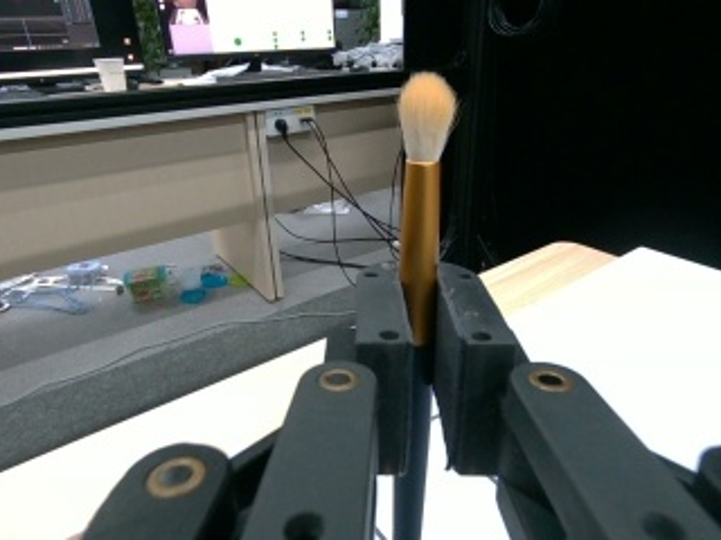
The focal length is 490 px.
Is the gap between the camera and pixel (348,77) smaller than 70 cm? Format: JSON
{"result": false}
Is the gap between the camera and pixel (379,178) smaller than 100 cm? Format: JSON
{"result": false}
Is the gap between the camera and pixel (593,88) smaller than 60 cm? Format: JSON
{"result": false}
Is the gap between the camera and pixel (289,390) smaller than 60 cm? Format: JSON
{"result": true}
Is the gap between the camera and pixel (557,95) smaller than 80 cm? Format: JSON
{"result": false}
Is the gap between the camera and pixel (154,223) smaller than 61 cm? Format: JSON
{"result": false}
